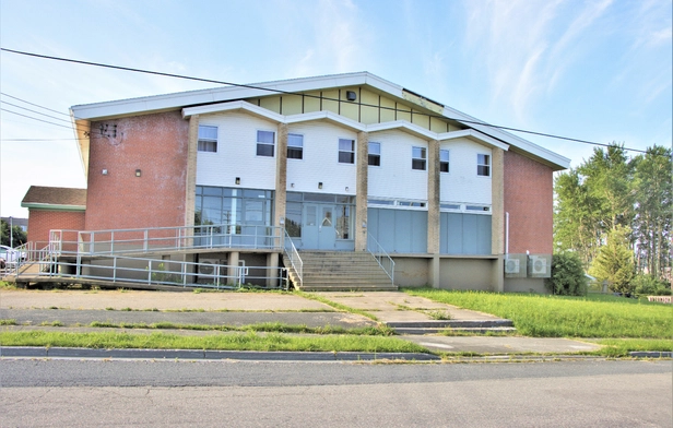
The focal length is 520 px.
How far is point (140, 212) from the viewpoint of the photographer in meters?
22.3

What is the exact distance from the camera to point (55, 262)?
17.8m

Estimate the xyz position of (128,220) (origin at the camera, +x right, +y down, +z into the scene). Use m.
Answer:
(-8.86, 0.26, 22.16)

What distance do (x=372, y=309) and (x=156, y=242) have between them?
1139 cm

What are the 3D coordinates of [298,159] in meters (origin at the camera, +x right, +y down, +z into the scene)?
(-1.80, -2.58, 24.83)

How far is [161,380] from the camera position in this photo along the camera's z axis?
7.04 meters

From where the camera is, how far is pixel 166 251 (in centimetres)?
2095

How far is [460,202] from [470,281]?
4.24 metres

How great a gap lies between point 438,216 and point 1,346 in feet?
70.0

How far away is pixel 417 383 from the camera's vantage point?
7.61 meters

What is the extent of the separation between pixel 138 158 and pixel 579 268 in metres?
23.7

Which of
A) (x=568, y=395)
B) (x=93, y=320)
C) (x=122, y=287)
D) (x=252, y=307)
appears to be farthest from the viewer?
(x=122, y=287)

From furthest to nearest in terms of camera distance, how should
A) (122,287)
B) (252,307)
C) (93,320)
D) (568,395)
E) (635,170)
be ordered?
1. (635,170)
2. (122,287)
3. (252,307)
4. (93,320)
5. (568,395)

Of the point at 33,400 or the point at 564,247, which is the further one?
the point at 564,247

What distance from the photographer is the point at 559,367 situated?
9492 millimetres

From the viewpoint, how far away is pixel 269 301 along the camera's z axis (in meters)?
16.2

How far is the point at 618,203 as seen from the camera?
57906 millimetres

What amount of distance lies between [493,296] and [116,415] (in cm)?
1718

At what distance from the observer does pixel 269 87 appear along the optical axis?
2358 centimetres

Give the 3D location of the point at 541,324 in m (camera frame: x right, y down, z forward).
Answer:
(5.37, 2.91, 13.66)

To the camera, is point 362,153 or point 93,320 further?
point 362,153

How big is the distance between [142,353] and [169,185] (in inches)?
606

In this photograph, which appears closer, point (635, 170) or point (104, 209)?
point (104, 209)
